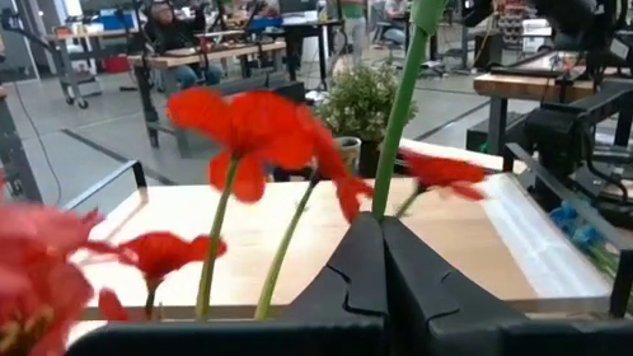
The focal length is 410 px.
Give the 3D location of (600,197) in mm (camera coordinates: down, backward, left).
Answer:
(31, -602, -438)

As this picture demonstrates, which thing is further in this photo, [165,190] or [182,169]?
[182,169]

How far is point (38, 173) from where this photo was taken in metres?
3.304

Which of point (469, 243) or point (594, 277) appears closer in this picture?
point (594, 277)

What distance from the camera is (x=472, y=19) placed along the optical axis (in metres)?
0.529

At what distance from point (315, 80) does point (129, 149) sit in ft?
7.212

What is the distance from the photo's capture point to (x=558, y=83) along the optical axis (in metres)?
1.474

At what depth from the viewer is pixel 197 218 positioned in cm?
38.7

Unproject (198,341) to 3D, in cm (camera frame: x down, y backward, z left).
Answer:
(1.4, -3.6, 1.0)

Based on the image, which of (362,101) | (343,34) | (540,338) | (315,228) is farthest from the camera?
(343,34)

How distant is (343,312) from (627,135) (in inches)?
121.82

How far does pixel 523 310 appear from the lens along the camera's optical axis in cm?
25.0

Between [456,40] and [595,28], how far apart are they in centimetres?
573.3

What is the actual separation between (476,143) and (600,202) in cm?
164.8

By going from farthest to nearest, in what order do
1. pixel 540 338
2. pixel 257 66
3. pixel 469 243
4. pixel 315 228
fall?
pixel 257 66, pixel 315 228, pixel 469 243, pixel 540 338

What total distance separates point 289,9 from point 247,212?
434.0 cm

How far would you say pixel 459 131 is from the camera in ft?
11.881

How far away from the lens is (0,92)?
8.113 ft

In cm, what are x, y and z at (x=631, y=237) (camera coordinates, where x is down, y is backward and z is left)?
(8.2, -53.8, -43.5)

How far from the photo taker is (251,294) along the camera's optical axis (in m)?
0.280

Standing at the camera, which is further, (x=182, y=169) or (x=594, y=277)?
(x=182, y=169)

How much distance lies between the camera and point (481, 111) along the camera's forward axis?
13.494 feet

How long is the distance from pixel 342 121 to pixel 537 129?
1.013 ft
